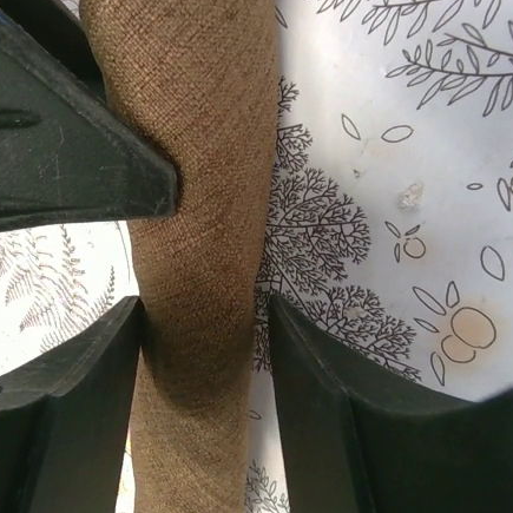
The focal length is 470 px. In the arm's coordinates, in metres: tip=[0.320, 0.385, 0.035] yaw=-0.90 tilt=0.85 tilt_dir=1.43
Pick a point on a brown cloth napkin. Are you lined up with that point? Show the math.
Brown cloth napkin: pixel (181, 30)
Where the gripper would land if it went straight down: (204, 306)
Offset right in the image ≈ 0.013 m, ignoring height (the point only appears left of the landing spot because of the viewpoint)
Offset up in the image ≈ 0.078 m
Image right, in the arm's axes = (cos(yaw), sin(yaw)) = (cos(-0.90), sin(-0.90)) = (0.622, -0.783)
Image up, in the arm's axes = (-sin(yaw), cos(yaw)) = (0.783, 0.622)
Move = offset right × image right + offset up × image up = 0.013 × (0.622, -0.783) + 0.078 × (0.783, 0.622) = (0.069, 0.038) m
New position = tip + move = (0.320, 0.385) + (0.069, 0.038) = (0.389, 0.423) m
Length of the move = √(0.069² + 0.038²) = 0.079 m
Lined up (within 0.02 m)? 0.079 ≥ 0.02, so no
